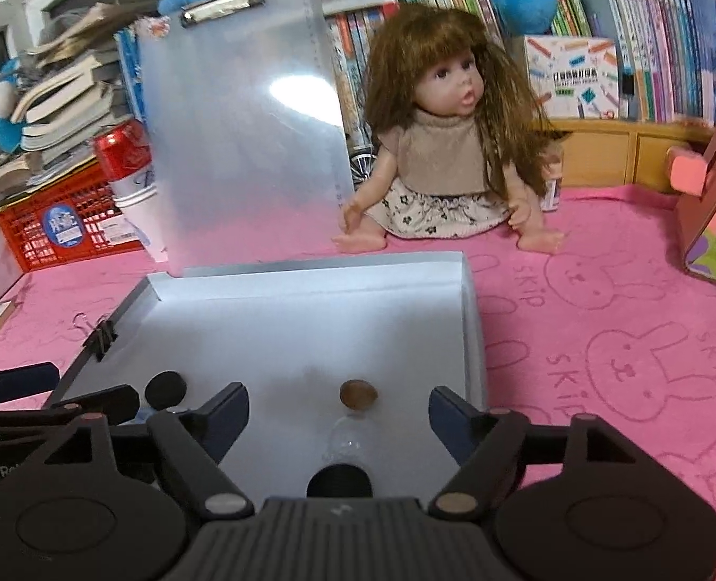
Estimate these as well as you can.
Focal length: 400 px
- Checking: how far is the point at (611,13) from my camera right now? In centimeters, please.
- It's roughly 30.3 cm from the lens.
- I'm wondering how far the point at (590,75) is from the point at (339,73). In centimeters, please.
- 28.8 cm
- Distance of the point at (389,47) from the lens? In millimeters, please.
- The depth is 291 mm.
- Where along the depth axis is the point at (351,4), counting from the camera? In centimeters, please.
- Approximately 35.2 cm.
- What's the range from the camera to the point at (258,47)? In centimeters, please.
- 37.1 cm.
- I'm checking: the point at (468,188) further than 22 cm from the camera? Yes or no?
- Yes.
